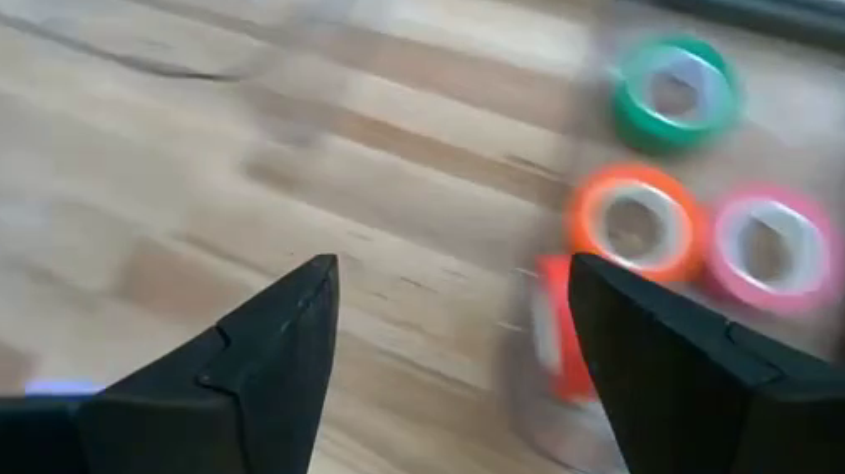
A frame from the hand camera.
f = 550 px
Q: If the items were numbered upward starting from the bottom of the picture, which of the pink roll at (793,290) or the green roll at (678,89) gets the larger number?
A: The green roll
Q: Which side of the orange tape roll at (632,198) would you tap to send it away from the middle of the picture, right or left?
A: Left
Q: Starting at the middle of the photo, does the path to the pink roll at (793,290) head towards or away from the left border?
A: Away from
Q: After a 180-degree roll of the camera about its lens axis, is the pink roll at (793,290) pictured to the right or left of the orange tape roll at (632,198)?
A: Left
